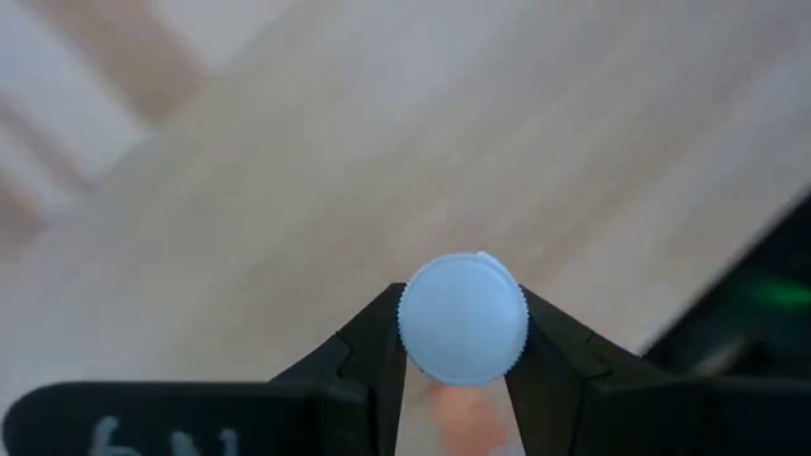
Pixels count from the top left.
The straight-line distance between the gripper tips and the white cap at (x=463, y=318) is 30 millimetres.
